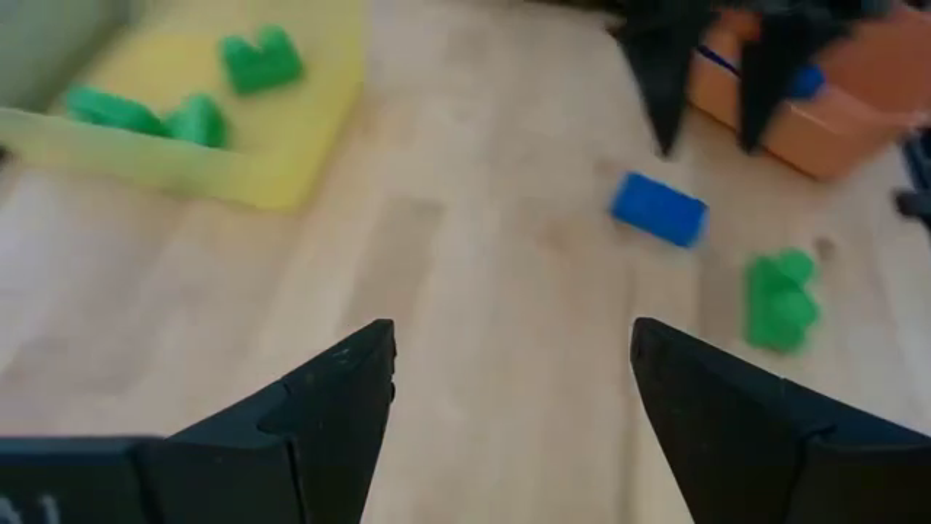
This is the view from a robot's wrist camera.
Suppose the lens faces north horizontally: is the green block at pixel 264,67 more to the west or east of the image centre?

west

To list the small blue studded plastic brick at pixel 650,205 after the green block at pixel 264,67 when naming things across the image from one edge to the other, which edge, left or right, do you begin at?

left

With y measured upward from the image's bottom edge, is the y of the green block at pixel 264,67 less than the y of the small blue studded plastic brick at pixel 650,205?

no

